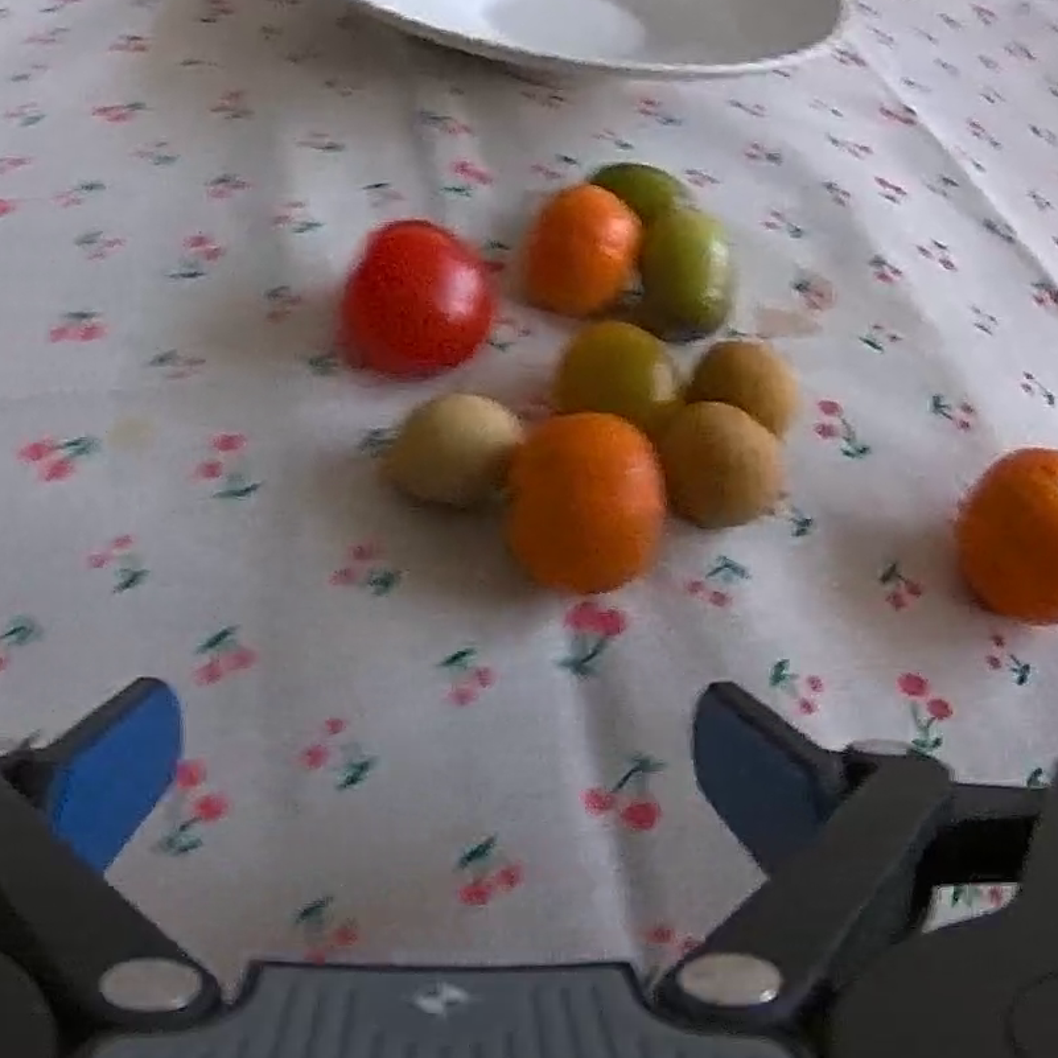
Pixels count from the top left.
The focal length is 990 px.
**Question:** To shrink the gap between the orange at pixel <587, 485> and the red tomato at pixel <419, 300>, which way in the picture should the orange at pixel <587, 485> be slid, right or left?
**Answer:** left

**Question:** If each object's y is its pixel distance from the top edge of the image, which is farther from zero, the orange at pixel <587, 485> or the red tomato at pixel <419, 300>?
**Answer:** the orange

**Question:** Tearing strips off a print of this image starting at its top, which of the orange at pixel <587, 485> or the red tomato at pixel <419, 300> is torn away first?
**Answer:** the red tomato

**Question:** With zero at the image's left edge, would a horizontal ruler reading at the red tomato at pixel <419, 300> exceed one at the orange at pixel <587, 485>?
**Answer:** no

